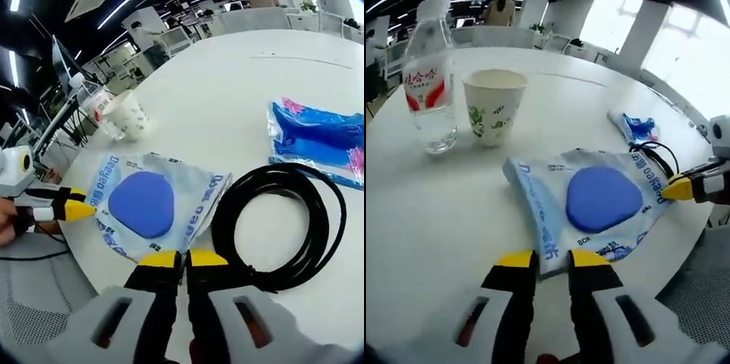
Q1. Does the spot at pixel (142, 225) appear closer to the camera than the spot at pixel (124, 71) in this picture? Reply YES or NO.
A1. YES

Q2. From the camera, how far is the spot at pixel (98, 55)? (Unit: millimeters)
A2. 3361

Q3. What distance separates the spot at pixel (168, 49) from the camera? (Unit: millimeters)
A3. 2182

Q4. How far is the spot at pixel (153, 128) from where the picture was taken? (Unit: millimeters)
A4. 286

